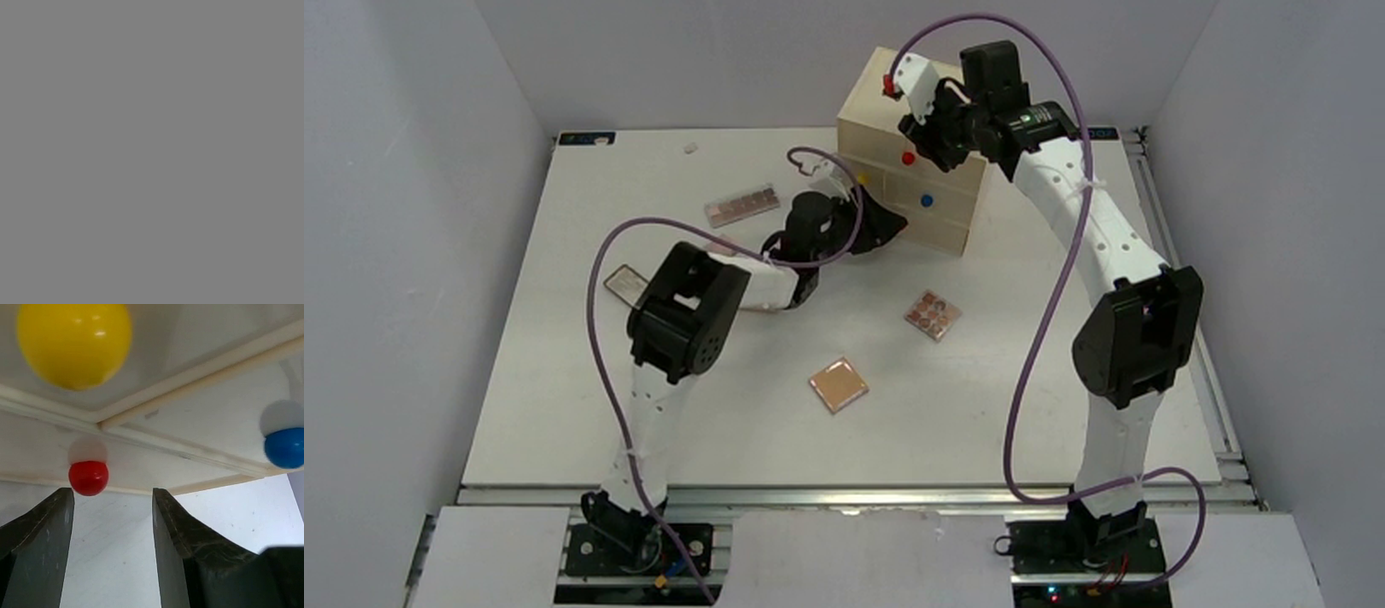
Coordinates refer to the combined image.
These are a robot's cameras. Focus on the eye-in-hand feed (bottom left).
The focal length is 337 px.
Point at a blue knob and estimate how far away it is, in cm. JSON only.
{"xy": [287, 446], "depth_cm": 12.9}
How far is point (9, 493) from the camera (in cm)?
17.0
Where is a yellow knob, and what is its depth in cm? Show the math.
Position in the image: (74, 330)
Opposite edges: (17, 311), (129, 348)
Size in the image = sqrt((129 - 17)^2 + (348 - 311)^2) = 118 px
True size: about 2.0 cm
Depth = focal length * true size / size in the image = 337 * 2.0 / 118 = 5.7 cm
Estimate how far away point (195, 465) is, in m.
0.174
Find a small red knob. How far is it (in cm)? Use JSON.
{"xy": [88, 477], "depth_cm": 15.4}
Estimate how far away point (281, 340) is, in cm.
7.7
